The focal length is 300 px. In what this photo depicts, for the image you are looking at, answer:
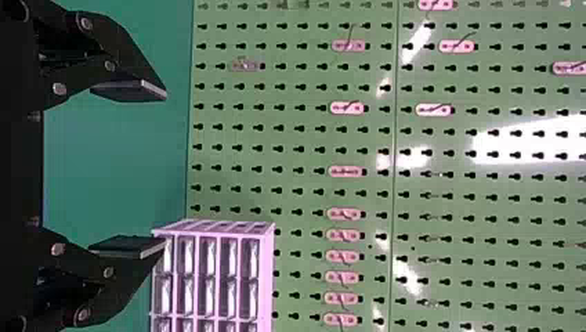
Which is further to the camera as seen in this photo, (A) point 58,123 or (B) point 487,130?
(B) point 487,130

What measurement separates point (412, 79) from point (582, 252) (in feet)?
1.784

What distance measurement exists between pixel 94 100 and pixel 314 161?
0.449 m

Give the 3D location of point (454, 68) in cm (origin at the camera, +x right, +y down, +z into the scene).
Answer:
(39.0, -24.0, 71.4)

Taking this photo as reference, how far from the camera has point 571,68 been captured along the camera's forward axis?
672mm

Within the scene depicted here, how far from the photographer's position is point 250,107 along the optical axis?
2.365ft

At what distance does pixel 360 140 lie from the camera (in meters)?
0.703

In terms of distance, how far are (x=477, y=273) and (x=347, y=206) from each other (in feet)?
1.094

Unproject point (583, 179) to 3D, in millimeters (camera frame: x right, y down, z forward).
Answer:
(677, 26, 687)

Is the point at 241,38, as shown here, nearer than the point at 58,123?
No

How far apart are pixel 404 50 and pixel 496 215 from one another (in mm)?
437

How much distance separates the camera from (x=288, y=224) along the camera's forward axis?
2.338 ft

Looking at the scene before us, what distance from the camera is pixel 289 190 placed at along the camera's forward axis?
713mm

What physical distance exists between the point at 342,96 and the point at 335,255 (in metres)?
0.376

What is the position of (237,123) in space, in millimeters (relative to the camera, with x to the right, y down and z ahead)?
(-133, -107, 722)

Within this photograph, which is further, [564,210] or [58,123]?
[564,210]

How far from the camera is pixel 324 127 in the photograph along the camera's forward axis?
29.11 inches

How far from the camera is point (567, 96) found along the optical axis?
672 mm

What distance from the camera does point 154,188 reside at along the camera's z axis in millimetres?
582

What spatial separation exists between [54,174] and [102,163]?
84 mm

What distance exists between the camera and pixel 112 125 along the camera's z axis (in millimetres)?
456
